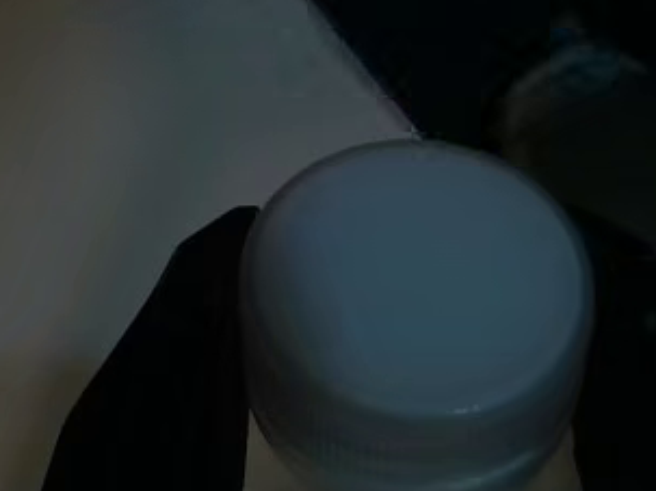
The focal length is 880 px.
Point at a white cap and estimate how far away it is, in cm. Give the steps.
Pixel: (416, 282)
Edges: (243, 325), (589, 325)
Span in the image = 589 - 243 = 346 px
Physical span ~ 3.3 cm
Distance from the camera = focal length * physical span / span in the image = 880 * 3.3 / 346 = 8.4 cm
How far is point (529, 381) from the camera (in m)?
0.077
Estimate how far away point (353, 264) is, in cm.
8.4
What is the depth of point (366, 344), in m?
0.078
